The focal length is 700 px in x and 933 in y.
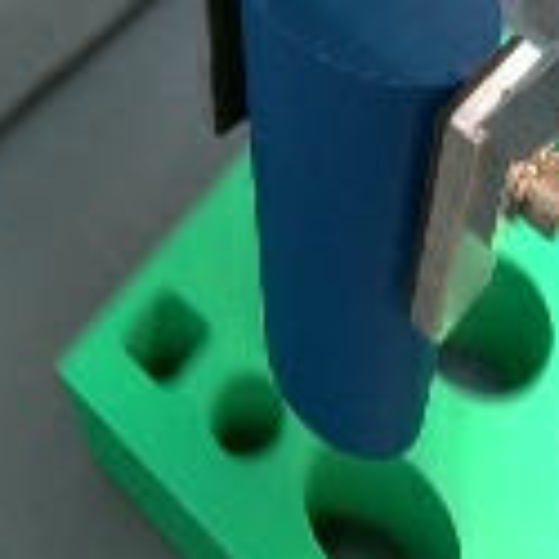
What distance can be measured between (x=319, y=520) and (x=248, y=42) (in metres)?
0.17

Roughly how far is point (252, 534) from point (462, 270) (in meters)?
0.12

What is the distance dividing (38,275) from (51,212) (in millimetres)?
30

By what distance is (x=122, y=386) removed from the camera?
0.809 feet

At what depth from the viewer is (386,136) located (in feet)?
0.41

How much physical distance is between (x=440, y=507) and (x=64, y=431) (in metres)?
0.16

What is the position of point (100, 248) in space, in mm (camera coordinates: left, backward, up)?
(87, -342, 11)

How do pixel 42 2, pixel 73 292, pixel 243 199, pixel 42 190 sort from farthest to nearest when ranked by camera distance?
pixel 42 2 → pixel 42 190 → pixel 73 292 → pixel 243 199

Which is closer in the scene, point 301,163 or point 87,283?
point 301,163

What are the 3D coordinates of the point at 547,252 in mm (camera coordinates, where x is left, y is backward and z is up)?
(-105, -272, 8)

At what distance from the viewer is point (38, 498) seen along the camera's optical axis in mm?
281

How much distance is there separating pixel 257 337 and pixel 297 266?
10.6 cm

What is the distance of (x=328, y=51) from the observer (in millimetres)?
121

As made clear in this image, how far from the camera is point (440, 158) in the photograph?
0.396ft

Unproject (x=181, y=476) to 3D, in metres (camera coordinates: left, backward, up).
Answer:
(0.032, -0.230, -0.049)

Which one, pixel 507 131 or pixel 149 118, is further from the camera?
pixel 149 118

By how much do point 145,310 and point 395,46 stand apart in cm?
16.4

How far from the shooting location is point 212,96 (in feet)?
0.52

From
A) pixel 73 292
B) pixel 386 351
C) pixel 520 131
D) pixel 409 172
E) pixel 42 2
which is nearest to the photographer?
pixel 520 131

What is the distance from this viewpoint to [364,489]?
0.26 metres

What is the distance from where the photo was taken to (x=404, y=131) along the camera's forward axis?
0.12 meters

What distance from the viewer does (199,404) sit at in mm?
243

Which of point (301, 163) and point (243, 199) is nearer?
point (301, 163)
